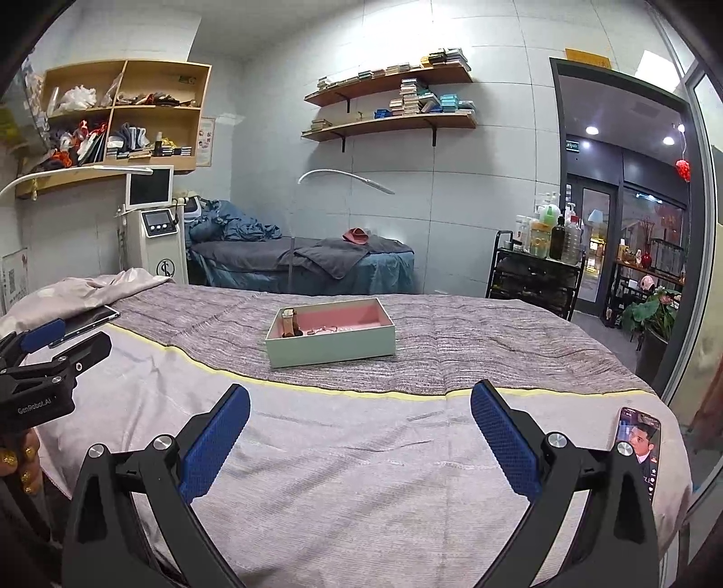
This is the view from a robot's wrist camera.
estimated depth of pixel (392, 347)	42 cm
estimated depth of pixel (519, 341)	46 cm
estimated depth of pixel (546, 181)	108 cm
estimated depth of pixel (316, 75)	169 cm
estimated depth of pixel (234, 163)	255 cm
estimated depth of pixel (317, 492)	19 cm
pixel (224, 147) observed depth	244 cm
